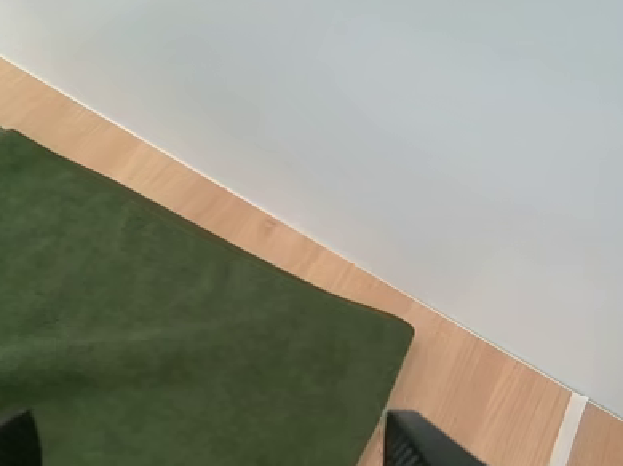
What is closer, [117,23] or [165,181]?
[117,23]

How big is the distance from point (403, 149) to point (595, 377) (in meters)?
0.223

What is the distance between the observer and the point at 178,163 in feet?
1.723

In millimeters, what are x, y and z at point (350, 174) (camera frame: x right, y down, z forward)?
(27, -40, 436)

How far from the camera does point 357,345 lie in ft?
1.488

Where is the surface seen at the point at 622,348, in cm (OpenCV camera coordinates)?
(20.9, 7.8, 42.0)

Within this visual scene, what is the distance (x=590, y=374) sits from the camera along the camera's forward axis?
0.453 m

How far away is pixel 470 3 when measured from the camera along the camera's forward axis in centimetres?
31.3

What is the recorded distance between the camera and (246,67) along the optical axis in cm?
41.7

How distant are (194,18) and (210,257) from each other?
172mm

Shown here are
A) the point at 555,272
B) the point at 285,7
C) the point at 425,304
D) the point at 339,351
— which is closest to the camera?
the point at 285,7

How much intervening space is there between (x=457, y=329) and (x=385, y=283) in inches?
2.61

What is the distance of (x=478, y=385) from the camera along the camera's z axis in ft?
1.506

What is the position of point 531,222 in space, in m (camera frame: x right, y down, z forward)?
(0.134, -0.006, 0.386)

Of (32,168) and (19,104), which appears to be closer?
(32,168)

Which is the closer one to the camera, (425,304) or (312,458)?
(312,458)

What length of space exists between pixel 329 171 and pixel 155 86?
6.03 inches

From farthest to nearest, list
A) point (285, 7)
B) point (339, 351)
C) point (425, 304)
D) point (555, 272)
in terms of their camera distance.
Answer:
point (425, 304) > point (339, 351) > point (555, 272) > point (285, 7)

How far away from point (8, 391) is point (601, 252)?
0.377 m

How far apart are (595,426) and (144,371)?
1.083 feet

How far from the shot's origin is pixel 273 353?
1.433 feet

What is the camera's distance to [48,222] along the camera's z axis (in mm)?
459

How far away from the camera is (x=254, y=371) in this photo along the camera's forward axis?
0.426 m
